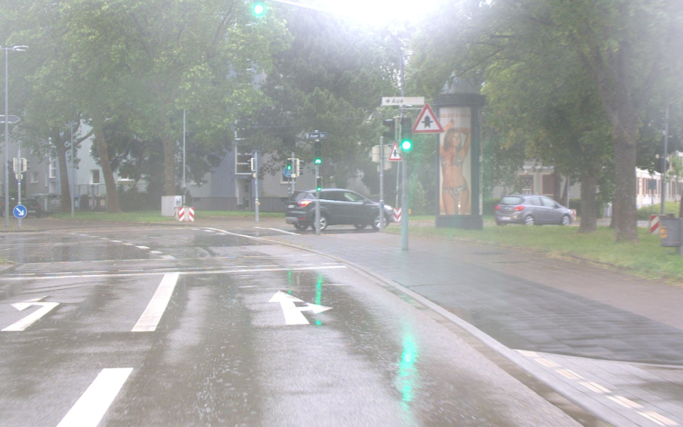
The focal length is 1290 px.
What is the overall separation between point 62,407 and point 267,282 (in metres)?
12.7

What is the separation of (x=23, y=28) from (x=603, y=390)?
61.8 m

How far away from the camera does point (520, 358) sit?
11605mm

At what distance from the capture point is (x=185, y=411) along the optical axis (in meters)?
9.08

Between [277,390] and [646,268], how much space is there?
13069 millimetres

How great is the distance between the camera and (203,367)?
11.3 metres

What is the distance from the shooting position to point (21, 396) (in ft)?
32.0

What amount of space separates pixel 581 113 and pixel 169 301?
21.1m

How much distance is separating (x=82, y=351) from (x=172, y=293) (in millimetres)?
7266

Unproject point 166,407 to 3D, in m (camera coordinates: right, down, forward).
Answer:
(-1.23, 1.36, 9.13)

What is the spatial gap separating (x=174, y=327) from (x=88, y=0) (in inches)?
2082

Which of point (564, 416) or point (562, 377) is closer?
point (564, 416)

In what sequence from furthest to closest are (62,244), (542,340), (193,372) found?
(62,244) > (542,340) > (193,372)

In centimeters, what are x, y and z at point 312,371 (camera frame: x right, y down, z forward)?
(-25, 133, 1103)

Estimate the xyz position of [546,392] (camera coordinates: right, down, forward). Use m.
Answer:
(1.57, 1.36, 9.91)

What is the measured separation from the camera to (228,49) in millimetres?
77051

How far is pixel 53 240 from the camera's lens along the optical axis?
5935cm

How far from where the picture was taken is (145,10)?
65.3 m

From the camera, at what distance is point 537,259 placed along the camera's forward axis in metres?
26.1

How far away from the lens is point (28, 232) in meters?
58.5

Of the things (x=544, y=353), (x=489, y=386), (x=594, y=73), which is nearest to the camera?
(x=489, y=386)

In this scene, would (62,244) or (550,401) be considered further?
(62,244)

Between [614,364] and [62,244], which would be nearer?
[614,364]
